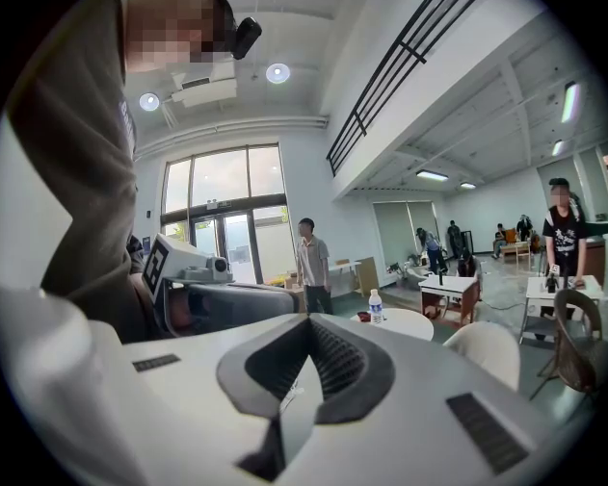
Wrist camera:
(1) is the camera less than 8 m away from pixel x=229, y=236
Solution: Yes.
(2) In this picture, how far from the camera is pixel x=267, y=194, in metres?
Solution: Approximately 3.622 m.
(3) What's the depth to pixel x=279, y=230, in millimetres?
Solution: Approximately 3676 mm.
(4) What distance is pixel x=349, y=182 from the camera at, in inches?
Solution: Approximately 106.8 in.
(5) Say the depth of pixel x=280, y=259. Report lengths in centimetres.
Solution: Approximately 358.1 cm.
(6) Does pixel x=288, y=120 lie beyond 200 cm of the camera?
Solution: Yes.
